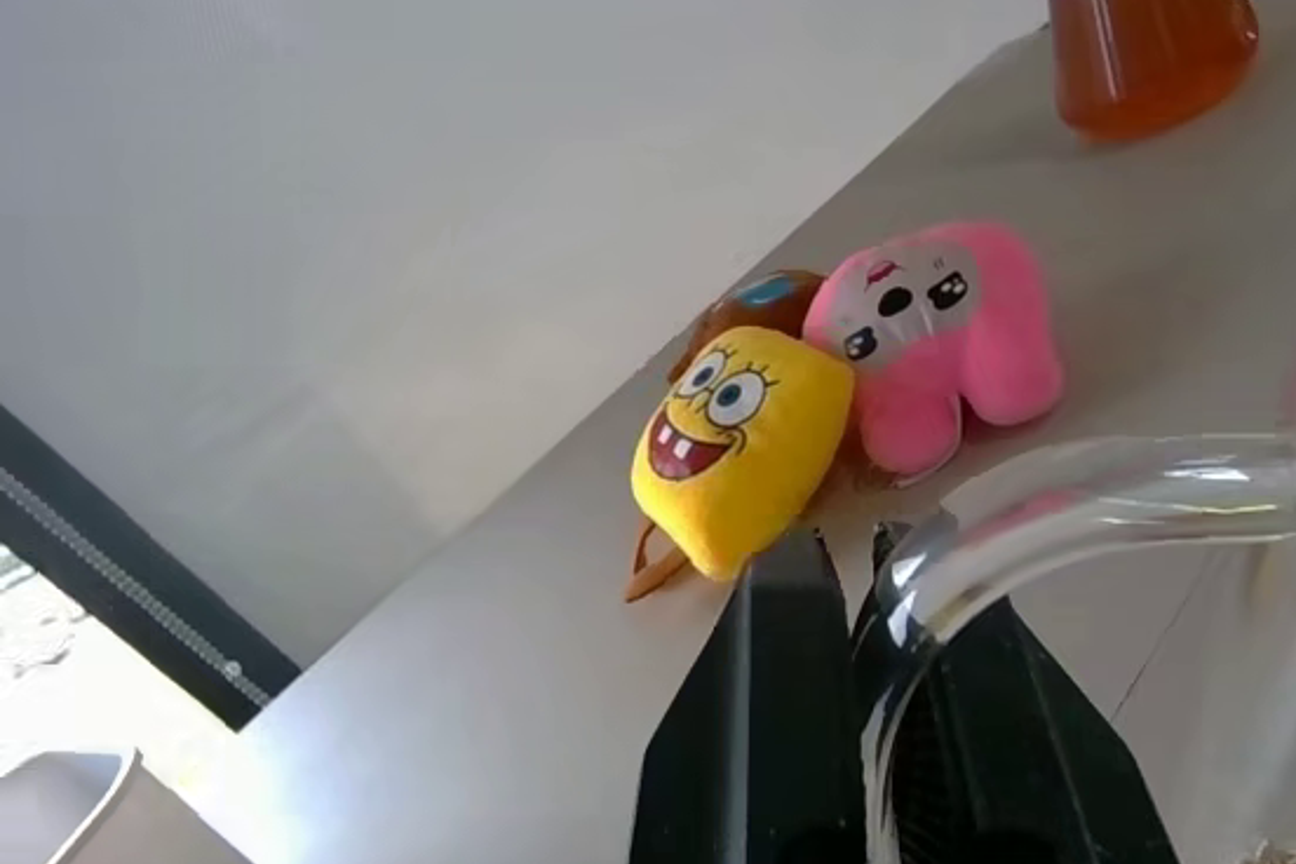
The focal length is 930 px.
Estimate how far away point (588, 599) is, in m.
0.38
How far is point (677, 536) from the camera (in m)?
0.34
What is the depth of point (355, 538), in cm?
61.4
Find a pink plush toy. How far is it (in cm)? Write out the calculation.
Pixel: (935, 313)
Edge pixels: (858, 380), (1042, 286)
Apparent size = √((1042 − 858)² + (380 − 286)²) = 207 px
Actual size ≈ 7.1 cm
Depth = focal length × actual size ÷ apparent size = 930 × 7.1 ÷ 207 = 31.9 cm
